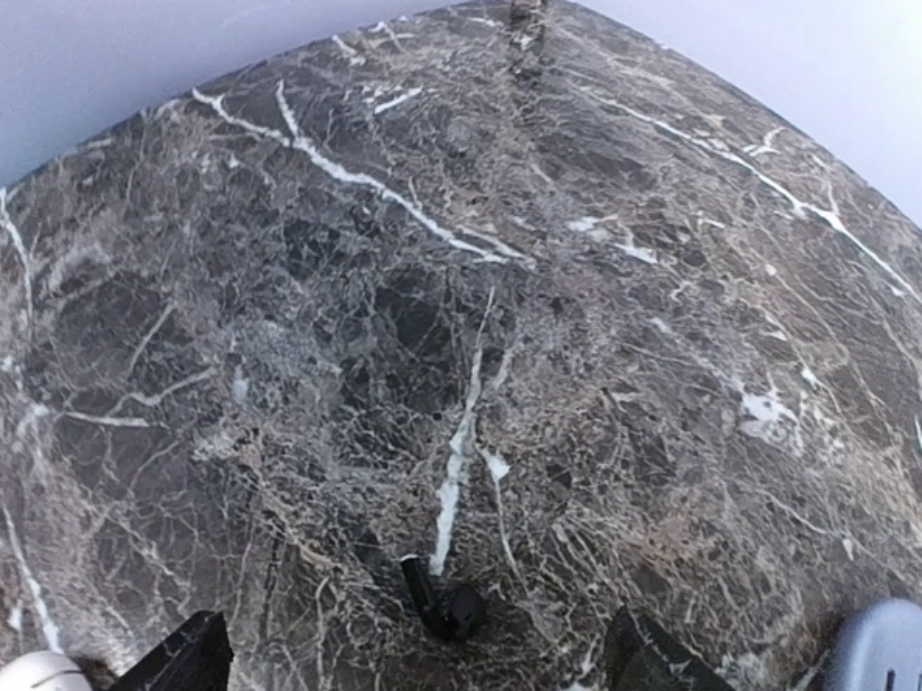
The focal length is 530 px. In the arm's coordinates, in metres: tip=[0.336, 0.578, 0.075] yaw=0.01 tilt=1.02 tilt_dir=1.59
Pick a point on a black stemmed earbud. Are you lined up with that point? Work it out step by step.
Black stemmed earbud: pixel (453, 615)
Spot straight below the gripper: (422, 659)
Gap right in the picture ≈ 0.010 m
Gap up in the picture ≈ 0.013 m
Picture right, in the arm's axes = (cos(yaw), sin(yaw)) = (cos(0.01), sin(0.01)) = (1.000, 0.010)
Picture up, in the arm's axes = (-sin(yaw), cos(yaw)) = (-0.010, 1.000)
Move = gap right × picture right + gap up × picture up = 0.010 × (1.000, 0.010) + 0.013 × (-0.010, 1.000) = (0.010, 0.013) m
New position = tip + move = (0.336, 0.578) + (0.010, 0.013) = (0.346, 0.591) m
Distance to move = √(0.010² + 0.013²) = 0.016 m
Lined up (within 0.02 m)? 0.016 < 0.02, so yes
